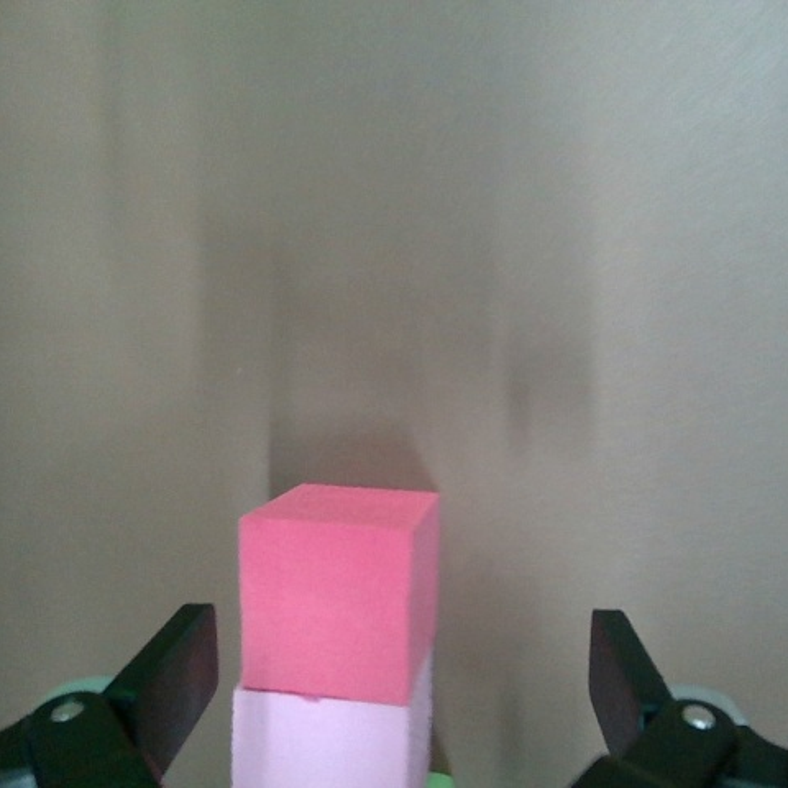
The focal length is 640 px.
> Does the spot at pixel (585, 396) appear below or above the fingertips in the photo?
In the photo, the spot at pixel (585, 396) is above the fingertips.
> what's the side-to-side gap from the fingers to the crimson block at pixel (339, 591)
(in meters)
0.024 meters left to line up with the crimson block at pixel (339, 591).
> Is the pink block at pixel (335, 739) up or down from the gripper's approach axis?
For pointing at the pink block at pixel (335, 739), the required vertical shift in the gripper frame is down.
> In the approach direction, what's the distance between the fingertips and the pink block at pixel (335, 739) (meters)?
0.044 meters along the approach axis.
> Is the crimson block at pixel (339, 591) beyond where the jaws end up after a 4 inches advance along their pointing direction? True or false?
false
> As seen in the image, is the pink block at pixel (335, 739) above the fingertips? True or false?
False.
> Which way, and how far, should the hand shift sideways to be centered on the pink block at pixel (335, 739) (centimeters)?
I'd say 2.7 centimeters left.
